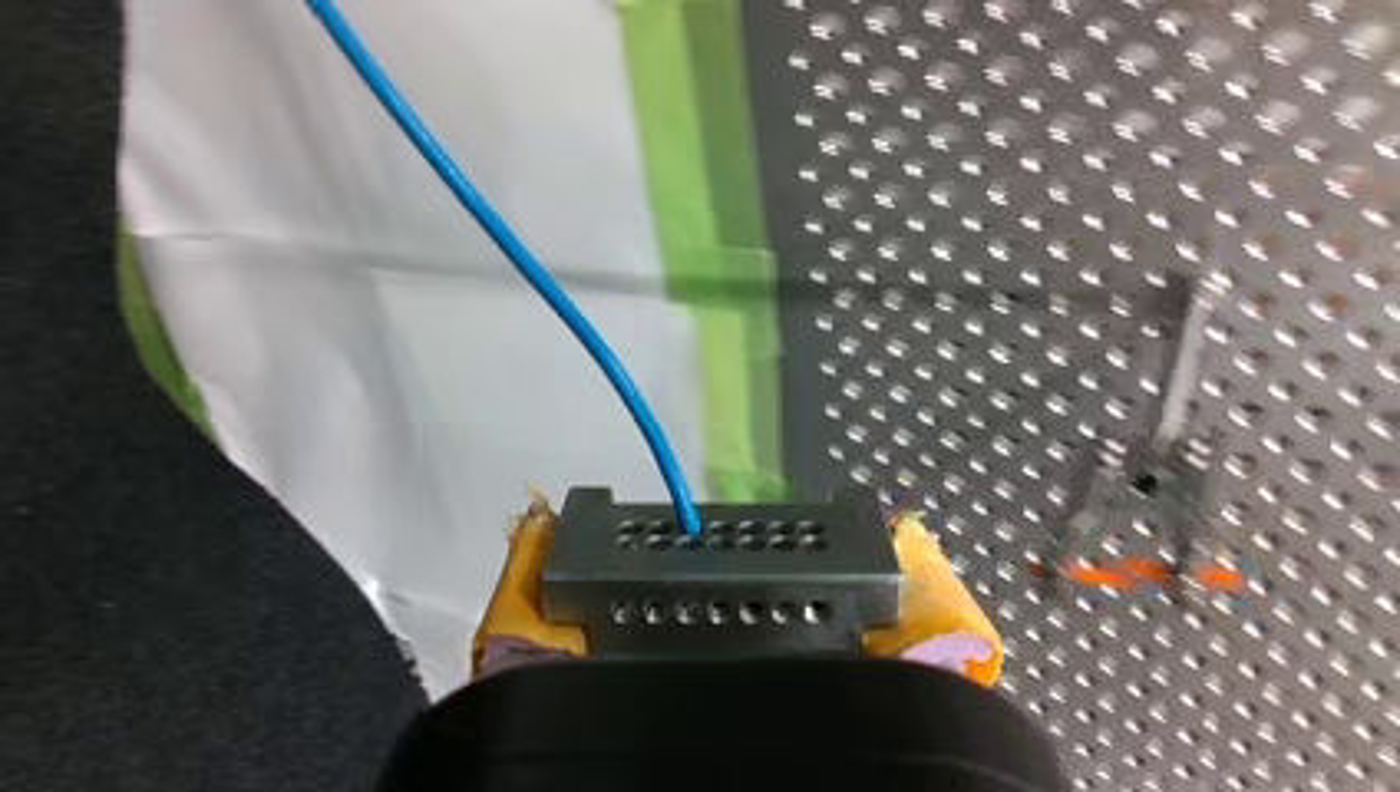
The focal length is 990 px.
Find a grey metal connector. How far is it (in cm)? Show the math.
Position in the image: (721, 552)
Edge pixels: (543, 572), (896, 572)
Size in the image = 896 - 543 = 353 px
Actual size ≈ 4.1 cm
Distance = focal length × actual size / size in the image = 990 × 4.1 / 353 = 11.5 cm
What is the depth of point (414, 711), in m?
0.727
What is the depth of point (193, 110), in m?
0.527
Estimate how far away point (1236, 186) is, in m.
0.310
